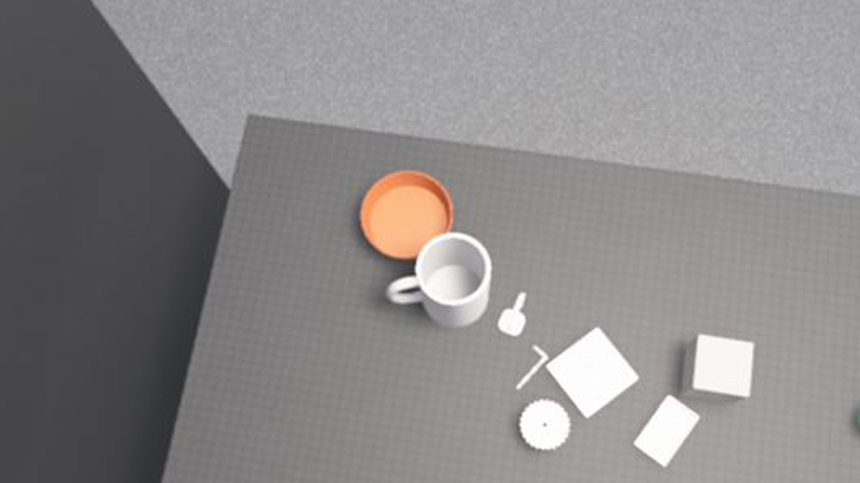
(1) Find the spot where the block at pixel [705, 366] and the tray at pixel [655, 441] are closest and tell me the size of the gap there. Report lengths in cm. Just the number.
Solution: 1.1
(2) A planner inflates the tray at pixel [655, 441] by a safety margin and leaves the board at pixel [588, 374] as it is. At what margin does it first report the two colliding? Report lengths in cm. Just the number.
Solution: 3.7
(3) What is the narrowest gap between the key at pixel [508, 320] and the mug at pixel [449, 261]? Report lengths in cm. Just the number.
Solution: 2.2
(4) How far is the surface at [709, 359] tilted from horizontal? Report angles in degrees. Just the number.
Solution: 0
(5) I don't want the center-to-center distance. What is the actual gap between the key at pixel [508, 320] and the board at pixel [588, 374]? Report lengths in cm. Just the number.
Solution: 4.8
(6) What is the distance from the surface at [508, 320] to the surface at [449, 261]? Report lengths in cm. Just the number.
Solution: 9.2
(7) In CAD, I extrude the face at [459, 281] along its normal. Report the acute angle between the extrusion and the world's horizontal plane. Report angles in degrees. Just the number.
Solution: 90
